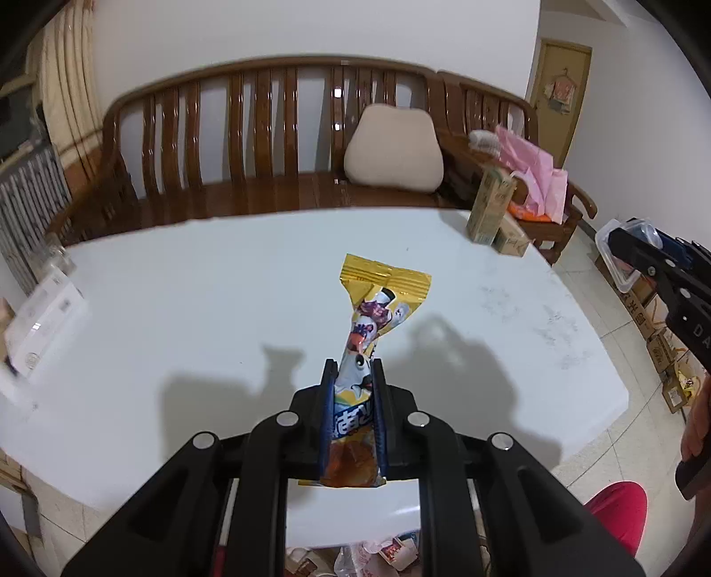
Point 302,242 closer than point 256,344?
No

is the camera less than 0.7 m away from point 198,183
No

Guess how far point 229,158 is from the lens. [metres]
Around 1.010 m

